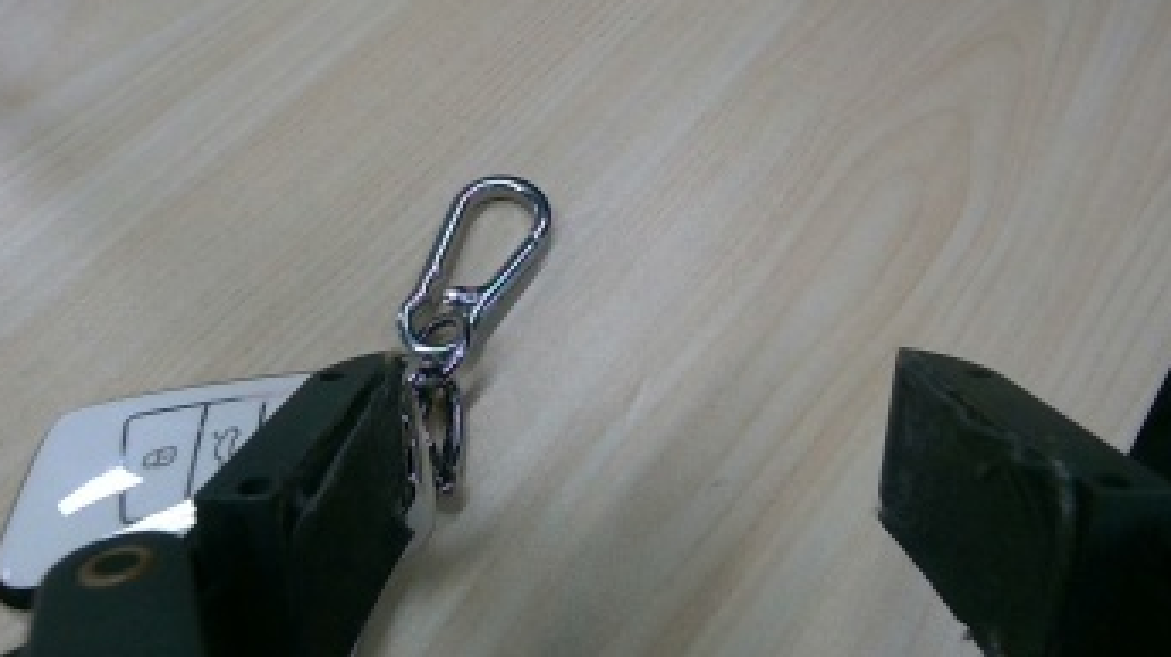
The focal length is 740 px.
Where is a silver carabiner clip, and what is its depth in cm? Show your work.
Position in the image: (447, 311)
Edge pixels: (430, 254), (503, 298)
Span in the image = sqrt((503 - 430)^2 + (298 - 254)^2) = 85 px
Physical span: about 1.8 cm
Distance = focal length * physical span / span in the image = 740 * 1.8 / 85 = 15.7 cm
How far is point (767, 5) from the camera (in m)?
0.19
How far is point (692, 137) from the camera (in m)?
0.17
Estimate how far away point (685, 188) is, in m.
0.16
